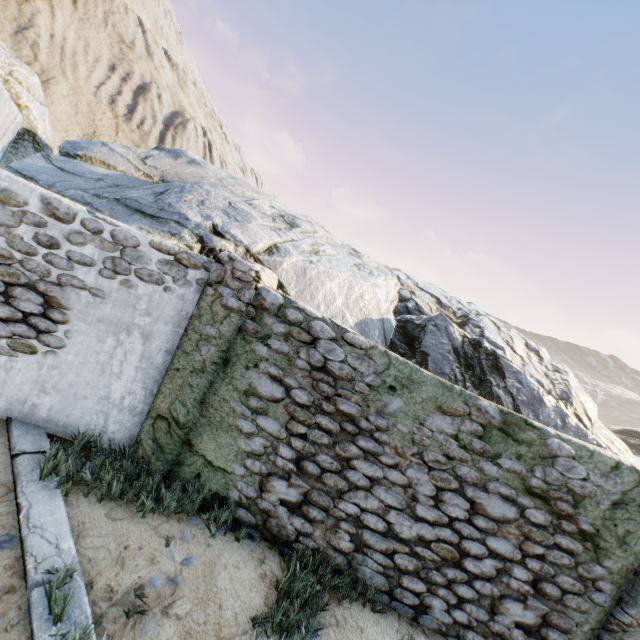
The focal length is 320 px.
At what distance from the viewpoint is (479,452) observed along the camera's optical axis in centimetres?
397

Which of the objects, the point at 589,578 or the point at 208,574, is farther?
the point at 589,578

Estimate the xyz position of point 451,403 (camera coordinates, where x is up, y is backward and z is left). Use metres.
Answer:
(-1.04, -3.99, -1.64)

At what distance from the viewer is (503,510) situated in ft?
13.0

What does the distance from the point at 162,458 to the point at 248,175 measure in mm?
68357

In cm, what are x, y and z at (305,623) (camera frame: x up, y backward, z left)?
(-326, -343, 16)

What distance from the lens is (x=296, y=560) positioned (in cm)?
399

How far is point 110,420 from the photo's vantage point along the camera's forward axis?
14.4 ft

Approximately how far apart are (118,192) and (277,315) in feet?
15.2

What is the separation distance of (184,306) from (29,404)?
7.82 ft

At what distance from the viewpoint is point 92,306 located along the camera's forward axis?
4152 mm

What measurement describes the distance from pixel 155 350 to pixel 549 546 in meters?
5.58

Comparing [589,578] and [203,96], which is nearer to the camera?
[589,578]

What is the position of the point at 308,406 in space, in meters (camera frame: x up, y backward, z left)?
(-1.12, -4.14, 0.15)

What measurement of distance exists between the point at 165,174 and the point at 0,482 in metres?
8.41

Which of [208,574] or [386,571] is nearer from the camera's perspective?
[208,574]

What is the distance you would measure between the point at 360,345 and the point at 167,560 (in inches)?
125

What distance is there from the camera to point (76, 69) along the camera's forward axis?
24344 mm

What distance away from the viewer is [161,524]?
3773 mm

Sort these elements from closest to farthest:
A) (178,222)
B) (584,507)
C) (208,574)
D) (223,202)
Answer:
(208,574) < (584,507) < (178,222) < (223,202)

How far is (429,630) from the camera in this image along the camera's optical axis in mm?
4066

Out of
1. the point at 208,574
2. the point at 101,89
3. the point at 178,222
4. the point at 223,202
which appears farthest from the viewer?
the point at 101,89

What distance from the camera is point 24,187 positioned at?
3.87 metres
